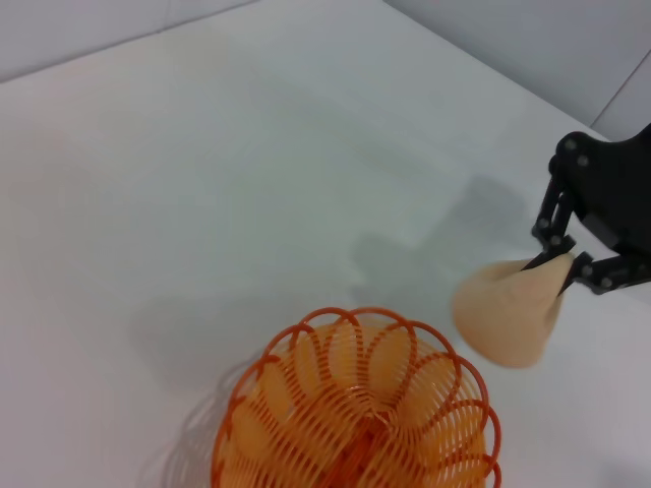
- Which of the point at x=372, y=450 and the point at x=278, y=191 is at the greater distance from the camera?
- The point at x=278, y=191.
- Which of the point at x=467, y=51 and the basket at x=357, y=412 is at the greater distance from the camera?
- The point at x=467, y=51.
- Which of the point at x=322, y=354 and the point at x=385, y=48 is at the greater distance from the camera?
- The point at x=385, y=48.
- Which of the point at x=115, y=385 and the point at x=218, y=136 is at the greater distance from the camera?
- The point at x=218, y=136.
- Measure the straight-line distance from the point at x=385, y=48 to the basket at x=357, y=412.
- 52.2 cm.
- Length of the straight line joining the point at x=322, y=354 and the point at x=467, y=51?
- 63.3 cm.
